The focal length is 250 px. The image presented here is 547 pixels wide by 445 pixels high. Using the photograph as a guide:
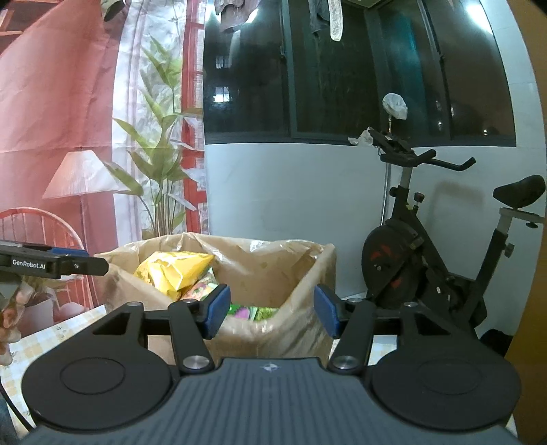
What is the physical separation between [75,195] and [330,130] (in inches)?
57.33

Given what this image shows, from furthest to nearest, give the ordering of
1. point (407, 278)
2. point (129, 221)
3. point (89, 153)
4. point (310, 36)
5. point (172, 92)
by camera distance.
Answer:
point (310, 36), point (407, 278), point (172, 92), point (129, 221), point (89, 153)

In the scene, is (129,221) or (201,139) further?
(201,139)

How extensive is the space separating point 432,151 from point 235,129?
41.01 inches

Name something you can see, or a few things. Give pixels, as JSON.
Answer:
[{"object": "desk", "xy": [31, 346]}]

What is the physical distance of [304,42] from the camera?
1416mm

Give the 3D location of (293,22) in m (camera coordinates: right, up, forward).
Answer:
(0.163, 1.363, 1.310)

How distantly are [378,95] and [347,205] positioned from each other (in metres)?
0.893

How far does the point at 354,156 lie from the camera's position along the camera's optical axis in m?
1.470

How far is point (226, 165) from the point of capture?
123.7 centimetres

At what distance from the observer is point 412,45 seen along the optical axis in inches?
50.57

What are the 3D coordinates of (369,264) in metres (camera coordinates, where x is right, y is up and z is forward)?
(0.596, -0.230, 1.430)

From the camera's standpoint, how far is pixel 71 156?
51.2 cm

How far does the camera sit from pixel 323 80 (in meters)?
1.510

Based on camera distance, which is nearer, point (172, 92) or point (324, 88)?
point (172, 92)

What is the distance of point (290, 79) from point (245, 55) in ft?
1.035

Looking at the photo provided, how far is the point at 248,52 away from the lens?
1312mm

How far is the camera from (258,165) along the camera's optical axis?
1.296 metres
